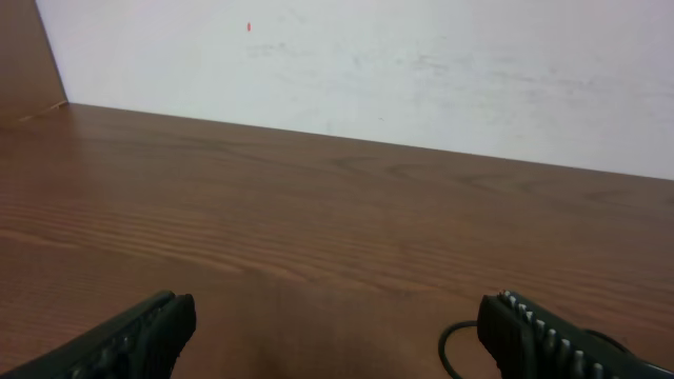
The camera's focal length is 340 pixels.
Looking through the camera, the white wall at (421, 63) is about twenty-one inches away.
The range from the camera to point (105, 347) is three inches.
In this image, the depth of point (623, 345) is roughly twelve inches.
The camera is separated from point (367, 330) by eleven inches.
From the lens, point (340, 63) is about twenty-two inches away.
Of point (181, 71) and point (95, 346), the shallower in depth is point (95, 346).
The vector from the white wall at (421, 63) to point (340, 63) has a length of five inches.
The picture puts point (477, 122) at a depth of twenty-three inches.
